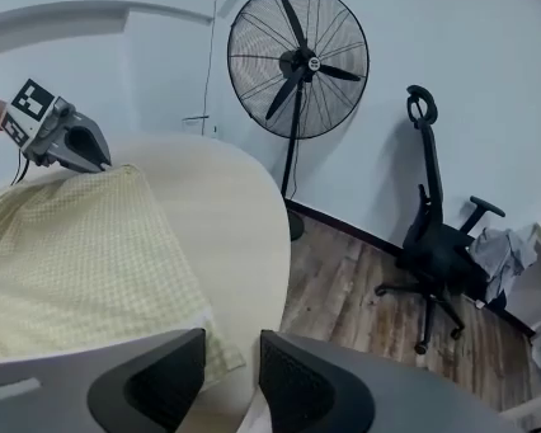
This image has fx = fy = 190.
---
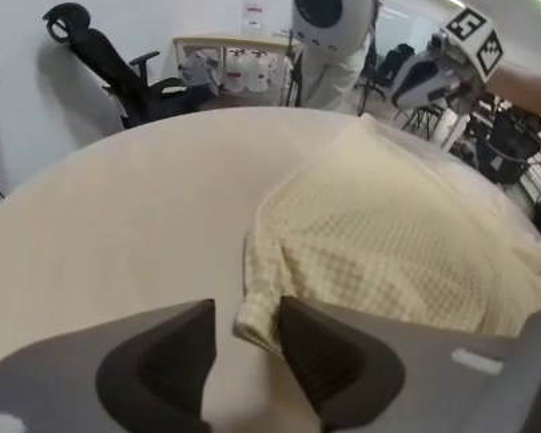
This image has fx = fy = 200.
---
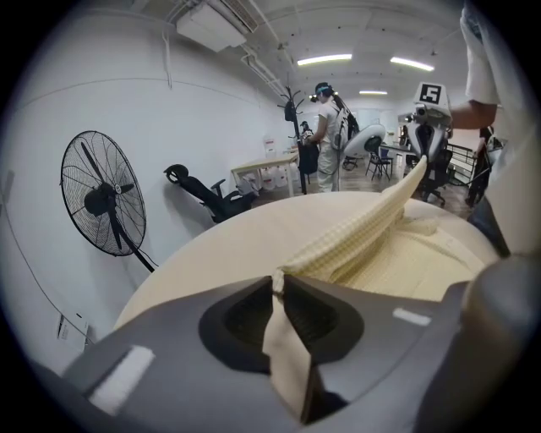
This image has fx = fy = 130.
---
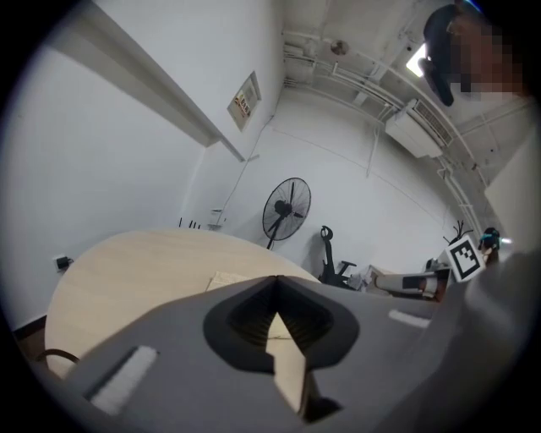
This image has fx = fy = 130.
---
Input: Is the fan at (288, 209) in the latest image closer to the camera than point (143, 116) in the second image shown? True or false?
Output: False
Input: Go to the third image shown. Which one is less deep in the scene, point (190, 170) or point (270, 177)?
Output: Point (190, 170)
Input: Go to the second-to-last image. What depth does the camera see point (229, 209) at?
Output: About 130.8 cm
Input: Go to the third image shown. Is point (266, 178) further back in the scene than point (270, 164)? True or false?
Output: True
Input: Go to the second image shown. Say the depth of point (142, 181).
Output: About 15.5 cm
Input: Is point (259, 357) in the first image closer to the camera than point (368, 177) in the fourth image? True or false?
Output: True
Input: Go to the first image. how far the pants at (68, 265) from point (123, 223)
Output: About 7.1 cm
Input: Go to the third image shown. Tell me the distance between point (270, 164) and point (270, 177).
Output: About 122.5 cm
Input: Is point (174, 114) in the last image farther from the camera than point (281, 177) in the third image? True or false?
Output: False
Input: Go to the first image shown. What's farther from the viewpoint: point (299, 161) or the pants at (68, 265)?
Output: Point (299, 161)
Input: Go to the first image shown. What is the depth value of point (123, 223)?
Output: About 16.5 cm
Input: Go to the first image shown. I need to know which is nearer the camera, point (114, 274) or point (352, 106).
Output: Point (114, 274)
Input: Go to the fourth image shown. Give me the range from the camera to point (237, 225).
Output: About 186.3 cm
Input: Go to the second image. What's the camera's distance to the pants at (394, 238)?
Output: About 15.4 cm
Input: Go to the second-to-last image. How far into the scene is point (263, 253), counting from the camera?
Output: About 26.8 cm
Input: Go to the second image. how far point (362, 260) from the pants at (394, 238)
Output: About 4.5 cm
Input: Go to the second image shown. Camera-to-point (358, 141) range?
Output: About 26.1 cm
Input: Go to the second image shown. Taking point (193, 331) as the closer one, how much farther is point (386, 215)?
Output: About 9.7 cm
